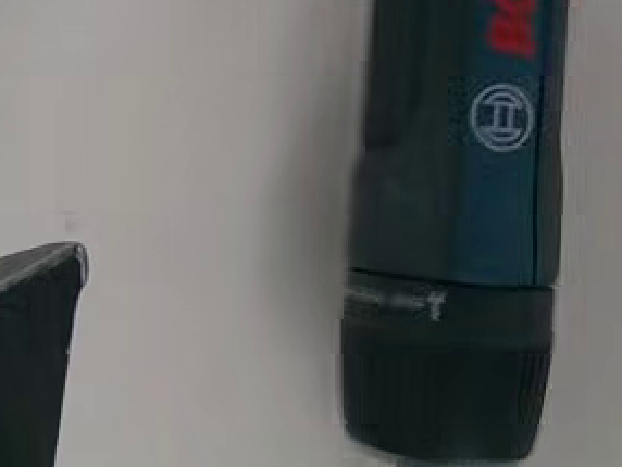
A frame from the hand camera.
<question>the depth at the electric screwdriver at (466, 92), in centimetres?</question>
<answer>Roughly 13.9 centimetres</answer>
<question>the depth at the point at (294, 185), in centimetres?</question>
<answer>Roughly 17.2 centimetres</answer>
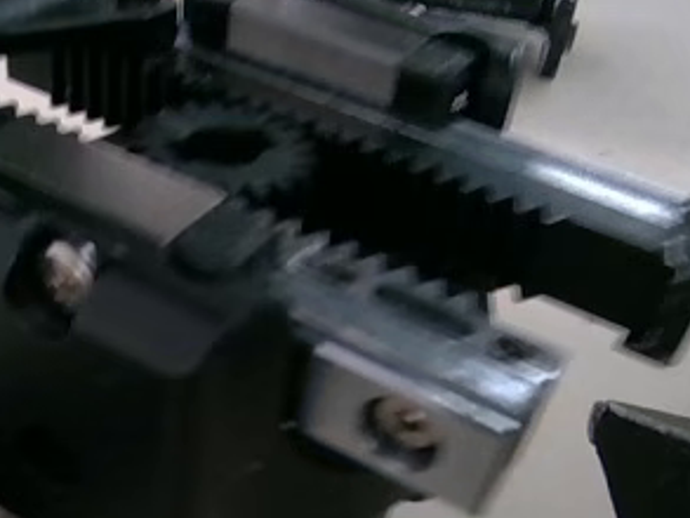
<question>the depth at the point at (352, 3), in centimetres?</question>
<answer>Roughly 9.3 centimetres</answer>
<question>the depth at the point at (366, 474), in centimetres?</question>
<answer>Roughly 8.4 centimetres</answer>
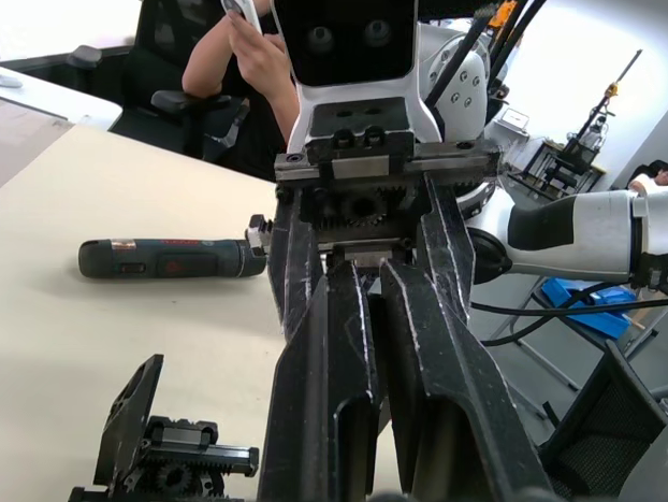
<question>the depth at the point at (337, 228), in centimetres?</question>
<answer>Roughly 15.3 centimetres</answer>
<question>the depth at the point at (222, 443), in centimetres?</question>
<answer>Roughly 28.4 centimetres</answer>
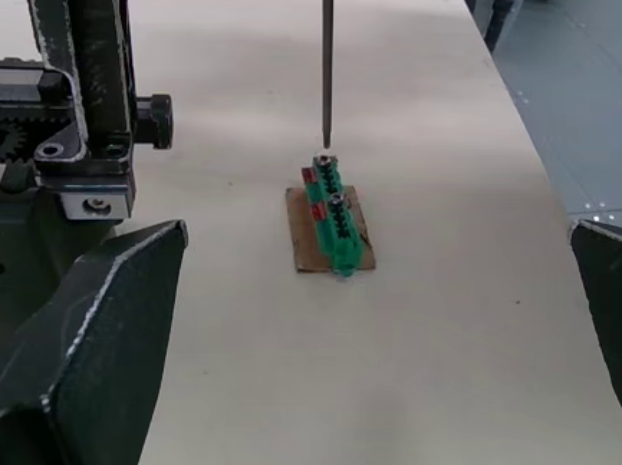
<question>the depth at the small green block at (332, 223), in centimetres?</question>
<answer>Roughly 19.0 centimetres</answer>
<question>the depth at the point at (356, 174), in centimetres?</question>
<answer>Roughly 23.0 centimetres</answer>
